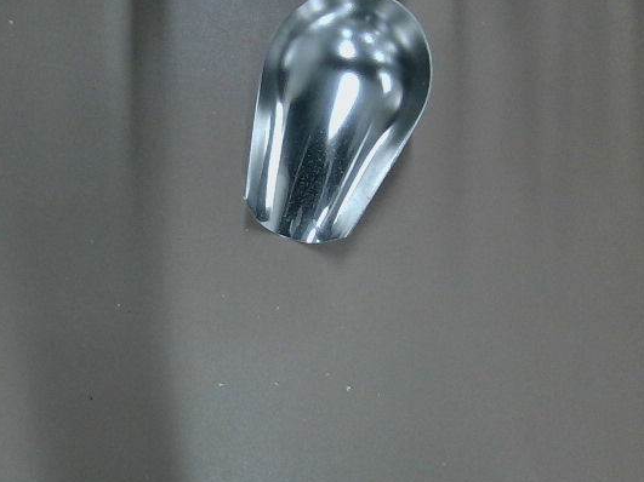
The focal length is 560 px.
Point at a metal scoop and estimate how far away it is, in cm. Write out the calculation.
Pixel: (347, 73)
Edges: (260, 88), (415, 123)
Span in pixels = √((415 − 260)² + (123 − 88)²) = 159 px
True span ≈ 9.4 cm
Distance = focal length × true span ÷ span in pixels = 560 × 9.4 ÷ 159 = 33.1 cm
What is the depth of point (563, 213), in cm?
36.6
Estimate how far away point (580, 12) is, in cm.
36.3
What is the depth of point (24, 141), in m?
0.35
